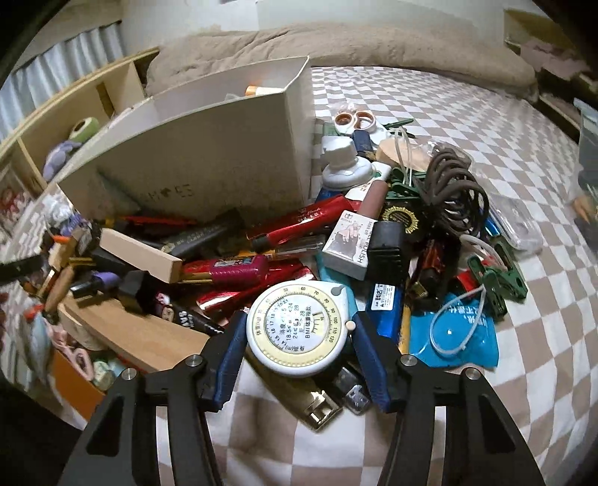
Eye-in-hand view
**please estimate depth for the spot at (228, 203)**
The camera is 18.4 centimeters from the spot at (228, 203).

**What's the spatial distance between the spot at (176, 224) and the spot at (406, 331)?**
It comes to 21.0 centimeters.

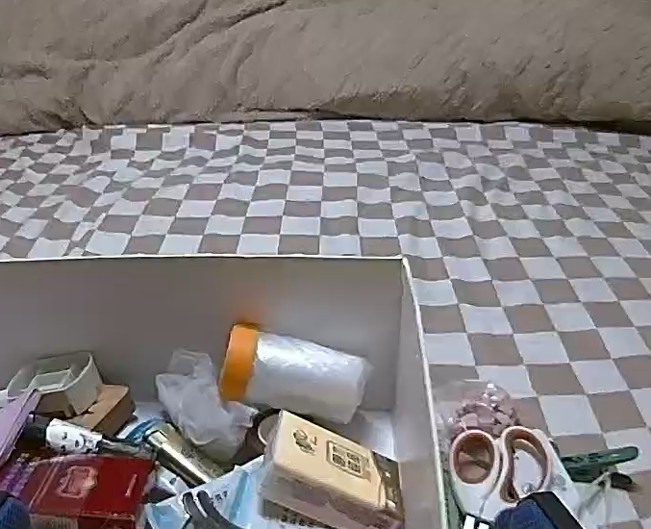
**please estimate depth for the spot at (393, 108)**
The camera is 90.2 centimeters from the spot at (393, 108).

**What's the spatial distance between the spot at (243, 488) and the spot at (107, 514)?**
It comes to 7.2 centimeters.

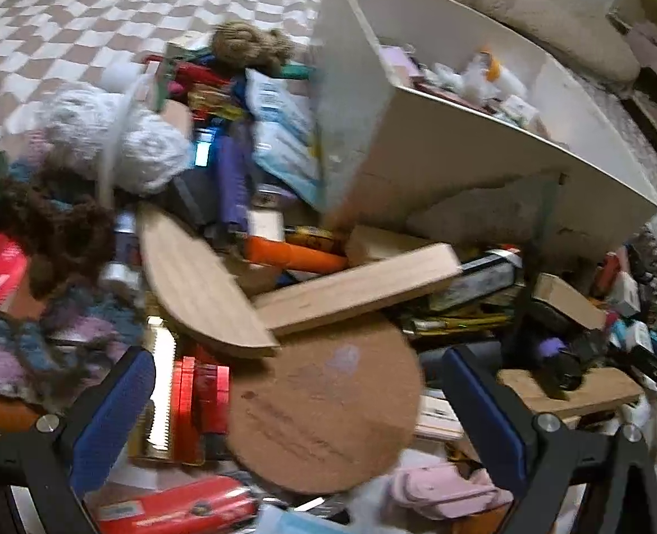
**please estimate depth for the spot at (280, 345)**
The camera is 15.5 centimeters from the spot at (280, 345).

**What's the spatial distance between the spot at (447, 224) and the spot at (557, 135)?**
It comes to 29.4 centimeters.

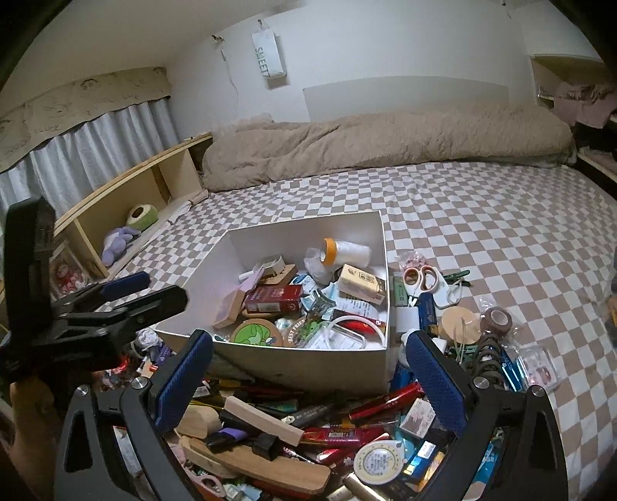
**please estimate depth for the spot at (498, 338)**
The camera is 22.7 centimeters from the spot at (498, 338).

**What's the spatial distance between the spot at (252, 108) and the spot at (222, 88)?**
It comes to 24.5 centimeters.

